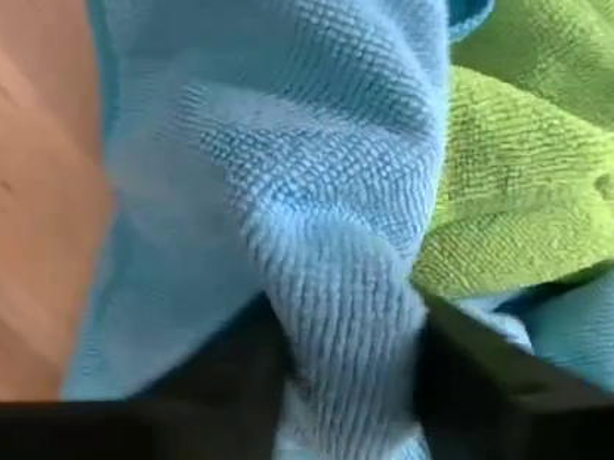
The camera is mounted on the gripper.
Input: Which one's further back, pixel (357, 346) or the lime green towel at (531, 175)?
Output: lime green towel at (531, 175)
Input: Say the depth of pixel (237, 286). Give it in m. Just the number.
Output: 0.095
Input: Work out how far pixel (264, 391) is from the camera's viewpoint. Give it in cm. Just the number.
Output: 6.7
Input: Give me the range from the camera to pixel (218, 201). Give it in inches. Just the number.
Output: 3.5
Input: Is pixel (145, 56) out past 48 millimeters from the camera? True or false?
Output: true
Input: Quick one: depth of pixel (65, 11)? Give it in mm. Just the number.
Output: 142
